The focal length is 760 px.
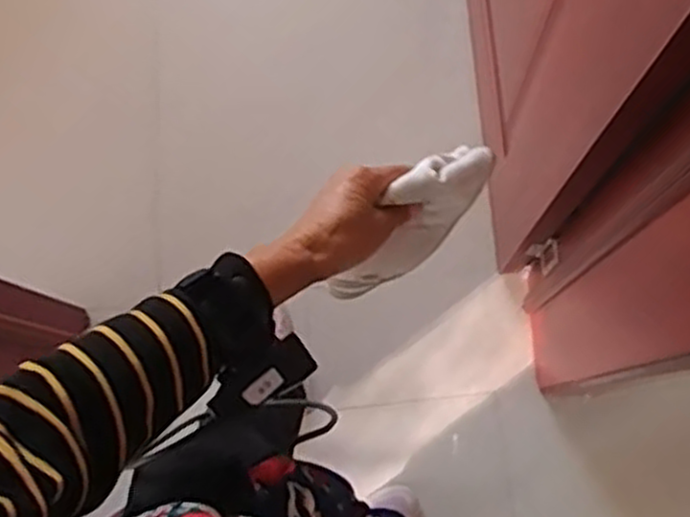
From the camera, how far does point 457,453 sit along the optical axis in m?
1.426

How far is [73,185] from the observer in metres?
1.634

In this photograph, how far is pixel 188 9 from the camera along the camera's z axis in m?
1.687

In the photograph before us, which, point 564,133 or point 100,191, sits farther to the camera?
point 100,191

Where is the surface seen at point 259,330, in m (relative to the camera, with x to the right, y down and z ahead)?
(-0.052, 0.044, 0.496)

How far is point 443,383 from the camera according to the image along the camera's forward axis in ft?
4.647

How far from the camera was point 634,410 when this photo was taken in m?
1.351

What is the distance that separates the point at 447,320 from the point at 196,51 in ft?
2.680

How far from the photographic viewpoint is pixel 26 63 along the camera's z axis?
5.289ft

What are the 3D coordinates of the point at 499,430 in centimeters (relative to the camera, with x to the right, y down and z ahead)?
(29.0, 31.3, 142.5)

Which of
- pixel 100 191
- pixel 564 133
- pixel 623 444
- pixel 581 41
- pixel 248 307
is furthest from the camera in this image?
pixel 100 191

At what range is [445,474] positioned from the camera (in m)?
1.419

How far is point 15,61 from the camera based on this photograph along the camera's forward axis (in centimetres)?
161.8

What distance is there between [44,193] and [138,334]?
127.6cm

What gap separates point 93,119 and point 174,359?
1302 mm

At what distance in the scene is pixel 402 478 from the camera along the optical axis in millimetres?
1425

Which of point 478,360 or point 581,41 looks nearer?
point 581,41

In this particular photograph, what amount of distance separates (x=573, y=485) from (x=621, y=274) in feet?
1.957

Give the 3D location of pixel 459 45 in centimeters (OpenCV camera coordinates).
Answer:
(26.5, -49.1, 169.1)

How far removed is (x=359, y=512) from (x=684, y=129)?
1.366 feet

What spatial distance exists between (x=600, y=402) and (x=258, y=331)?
3.478 ft

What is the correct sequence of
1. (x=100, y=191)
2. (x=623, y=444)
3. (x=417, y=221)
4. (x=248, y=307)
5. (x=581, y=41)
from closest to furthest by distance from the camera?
(x=248, y=307), (x=417, y=221), (x=581, y=41), (x=623, y=444), (x=100, y=191)

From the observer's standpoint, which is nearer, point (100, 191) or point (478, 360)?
point (478, 360)
